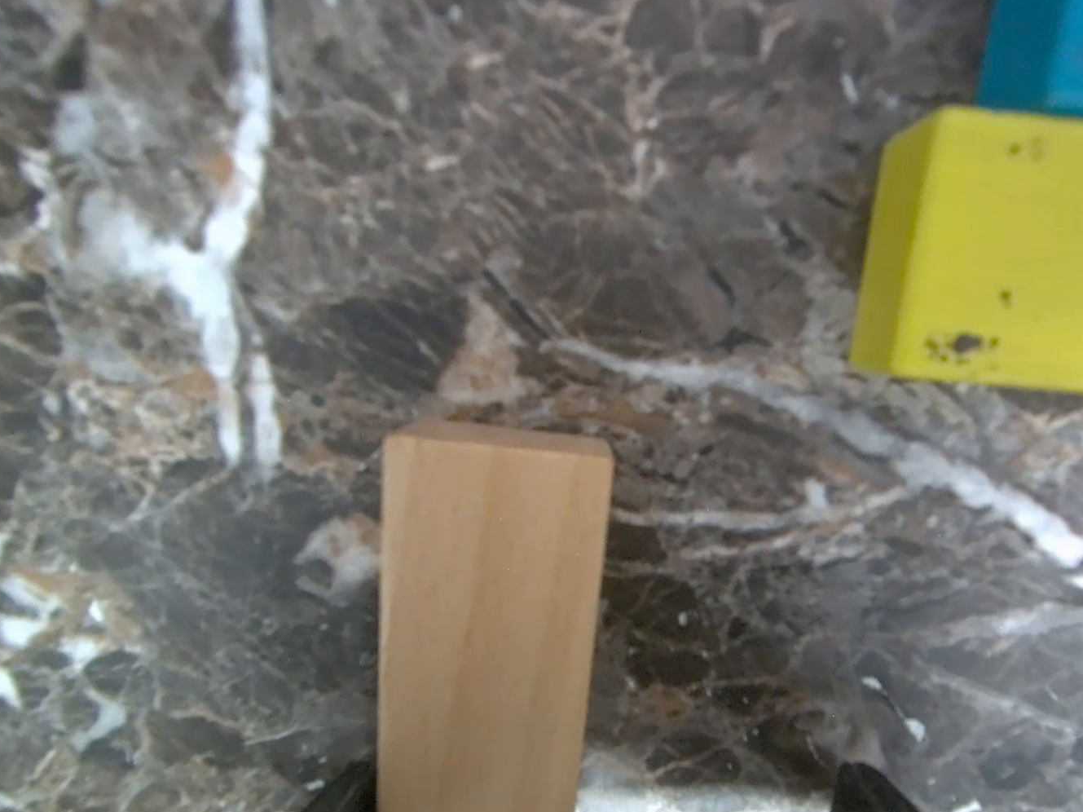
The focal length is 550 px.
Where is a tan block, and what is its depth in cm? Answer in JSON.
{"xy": [486, 672], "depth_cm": 7.7}
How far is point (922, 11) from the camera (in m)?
0.07
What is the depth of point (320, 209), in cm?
7.6
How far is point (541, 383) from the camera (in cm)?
8.2
